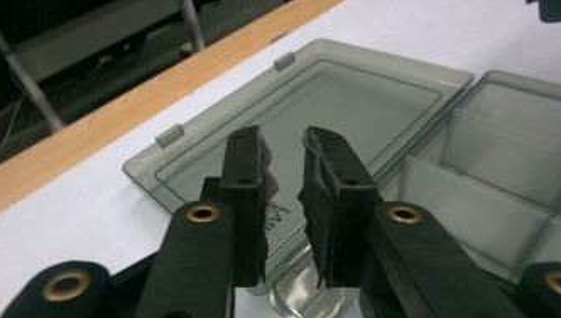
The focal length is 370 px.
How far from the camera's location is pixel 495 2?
402mm

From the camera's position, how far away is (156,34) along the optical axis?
213.1cm

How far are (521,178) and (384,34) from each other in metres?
0.226

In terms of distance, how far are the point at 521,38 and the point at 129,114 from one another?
0.375m

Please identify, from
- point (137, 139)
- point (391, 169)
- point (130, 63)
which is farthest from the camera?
point (130, 63)

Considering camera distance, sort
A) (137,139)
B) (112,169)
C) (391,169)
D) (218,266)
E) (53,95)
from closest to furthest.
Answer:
(218,266)
(391,169)
(112,169)
(137,139)
(53,95)

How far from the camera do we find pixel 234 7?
2221 millimetres

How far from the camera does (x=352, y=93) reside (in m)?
0.309

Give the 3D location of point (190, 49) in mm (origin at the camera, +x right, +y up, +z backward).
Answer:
(-476, 570, -1919)

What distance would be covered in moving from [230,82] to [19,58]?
1355 millimetres

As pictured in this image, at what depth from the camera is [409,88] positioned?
30.5 cm

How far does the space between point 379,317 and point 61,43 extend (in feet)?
5.516

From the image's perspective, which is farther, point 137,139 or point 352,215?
point 137,139

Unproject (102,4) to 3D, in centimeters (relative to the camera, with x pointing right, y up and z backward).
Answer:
(-74.6, 64.6, -151.0)

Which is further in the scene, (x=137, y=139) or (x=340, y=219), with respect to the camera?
(x=137, y=139)

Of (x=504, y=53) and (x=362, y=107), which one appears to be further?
(x=504, y=53)

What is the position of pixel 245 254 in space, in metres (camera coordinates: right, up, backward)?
(-0.008, -0.022, -0.085)

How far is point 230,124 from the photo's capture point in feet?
0.977

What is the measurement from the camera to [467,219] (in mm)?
180

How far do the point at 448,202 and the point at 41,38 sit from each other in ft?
5.288

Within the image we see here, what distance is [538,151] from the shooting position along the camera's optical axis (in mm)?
188

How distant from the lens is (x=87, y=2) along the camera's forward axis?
1466 millimetres

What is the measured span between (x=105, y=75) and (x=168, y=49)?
0.356 metres
